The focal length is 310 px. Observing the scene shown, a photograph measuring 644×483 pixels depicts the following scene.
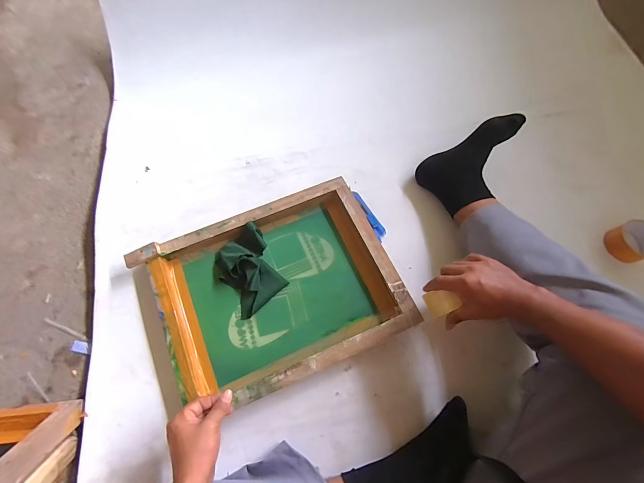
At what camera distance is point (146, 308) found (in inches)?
24.04

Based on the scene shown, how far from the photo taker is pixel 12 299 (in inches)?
25.61

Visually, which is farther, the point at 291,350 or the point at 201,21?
the point at 201,21

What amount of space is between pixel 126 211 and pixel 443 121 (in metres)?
0.818

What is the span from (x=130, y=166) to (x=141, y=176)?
43 millimetres

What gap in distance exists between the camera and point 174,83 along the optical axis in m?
0.882

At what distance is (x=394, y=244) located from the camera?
2.222 ft

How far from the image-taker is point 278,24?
0.903 m

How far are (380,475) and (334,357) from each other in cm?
19.1

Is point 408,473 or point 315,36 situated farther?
point 315,36

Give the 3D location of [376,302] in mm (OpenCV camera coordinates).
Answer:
(113, 126, 630)

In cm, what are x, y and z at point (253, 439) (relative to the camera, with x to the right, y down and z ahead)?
(-12.4, 35.8, 55.3)

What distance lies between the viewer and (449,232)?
2.153 ft

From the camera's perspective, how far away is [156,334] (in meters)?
0.591

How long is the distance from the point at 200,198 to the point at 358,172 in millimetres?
380

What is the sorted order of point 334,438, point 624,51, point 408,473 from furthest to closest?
point 624,51 → point 334,438 → point 408,473

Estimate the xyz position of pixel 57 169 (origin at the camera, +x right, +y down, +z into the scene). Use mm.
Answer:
(-660, -180, 762)

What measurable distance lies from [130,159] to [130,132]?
0.096 m

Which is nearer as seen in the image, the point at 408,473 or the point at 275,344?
the point at 408,473

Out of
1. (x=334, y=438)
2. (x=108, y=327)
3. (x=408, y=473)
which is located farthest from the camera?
(x=108, y=327)

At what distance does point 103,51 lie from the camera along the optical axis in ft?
2.970

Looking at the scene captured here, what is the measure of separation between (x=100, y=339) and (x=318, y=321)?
1.428 feet

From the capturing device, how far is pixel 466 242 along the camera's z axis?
2.075ft
